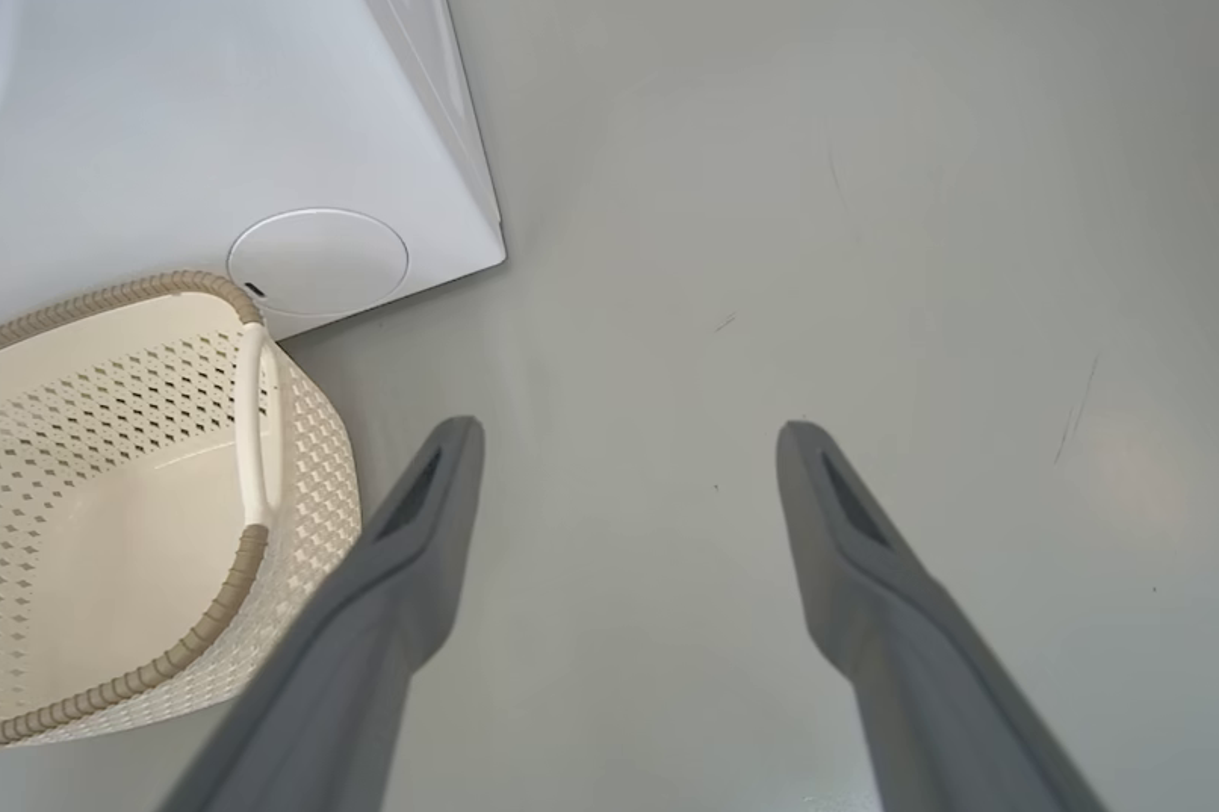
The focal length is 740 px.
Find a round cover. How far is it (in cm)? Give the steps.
Pixel: (316, 263)
Opposite edges: (227, 263), (407, 263)
Apparent span = 407 − 227 = 180 px
Actual span ≈ 10.5 cm
Distance = focal length × actual span ÷ apparent span = 740 × 10.5 ÷ 180 = 43.2 cm
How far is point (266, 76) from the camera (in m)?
0.341
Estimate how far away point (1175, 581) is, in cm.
34.7
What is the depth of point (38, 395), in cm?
44.2
